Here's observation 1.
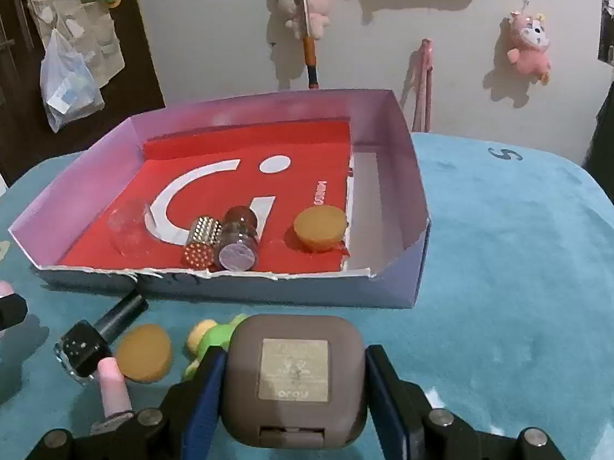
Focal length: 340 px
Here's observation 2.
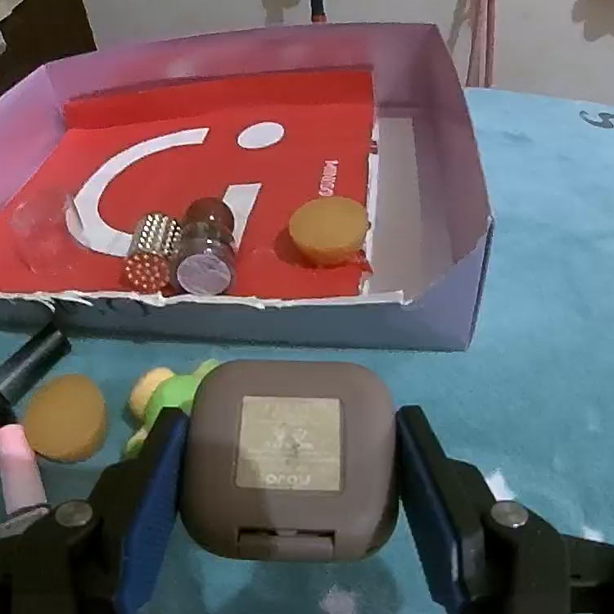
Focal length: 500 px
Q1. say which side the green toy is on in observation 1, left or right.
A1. left

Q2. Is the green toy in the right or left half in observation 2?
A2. left

